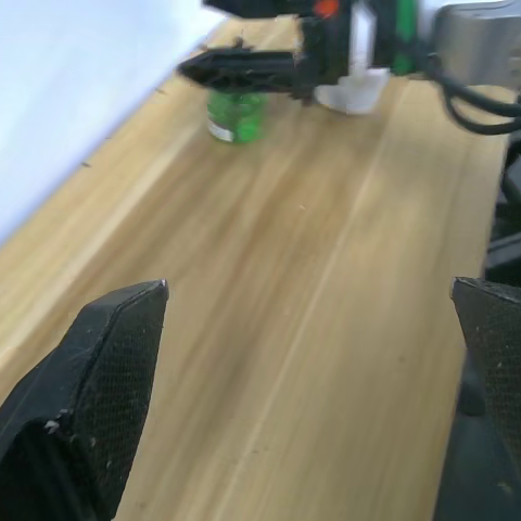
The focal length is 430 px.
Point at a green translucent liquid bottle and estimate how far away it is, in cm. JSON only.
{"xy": [237, 114], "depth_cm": 31.2}
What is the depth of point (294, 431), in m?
0.230
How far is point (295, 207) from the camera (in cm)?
31.2
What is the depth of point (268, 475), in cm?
21.7
